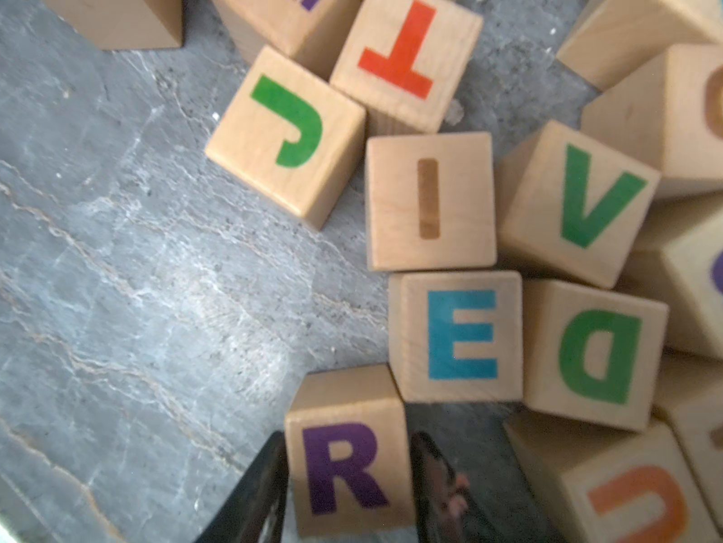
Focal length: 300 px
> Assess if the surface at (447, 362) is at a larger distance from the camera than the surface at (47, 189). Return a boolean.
false
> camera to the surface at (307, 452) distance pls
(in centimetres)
7.5 centimeters
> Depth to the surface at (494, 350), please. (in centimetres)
7.4 centimeters
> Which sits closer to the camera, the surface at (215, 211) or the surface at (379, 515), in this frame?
the surface at (379, 515)
